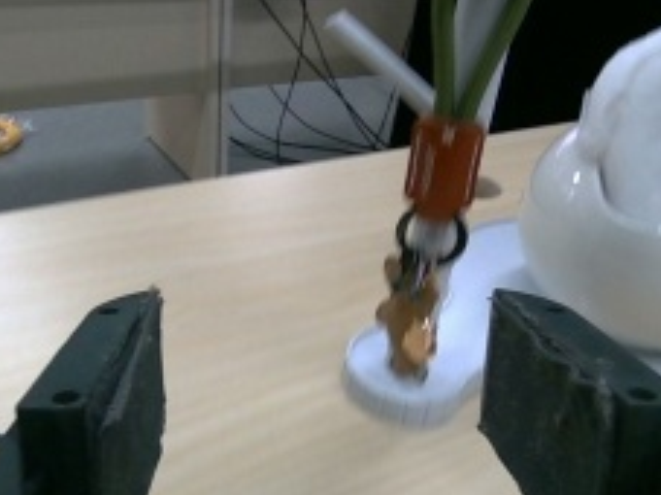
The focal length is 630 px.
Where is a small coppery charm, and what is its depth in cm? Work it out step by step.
Pixel: (406, 310)
Opposite edges: (376, 315), (432, 318)
Size in the image = √((432 − 376)² + (318 − 315)²) = 56 px
Real size ≈ 2.4 cm
Depth = focal length × real size ÷ size in the image = 630 × 2.4 ÷ 56 = 27.0 cm
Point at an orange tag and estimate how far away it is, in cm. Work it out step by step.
Pixel: (446, 147)
Opposite edges: (434, 220), (451, 123)
Size in the image = √((451 − 434)² + (220 − 123)²) = 98 px
Real size ≈ 3.7 cm
Depth = focal length × real size ÷ size in the image = 630 × 3.7 ÷ 98 = 23.8 cm
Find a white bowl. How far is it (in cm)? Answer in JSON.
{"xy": [621, 269], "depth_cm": 27.9}
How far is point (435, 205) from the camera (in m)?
0.24
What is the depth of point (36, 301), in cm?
34.1
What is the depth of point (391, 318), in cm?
27.5
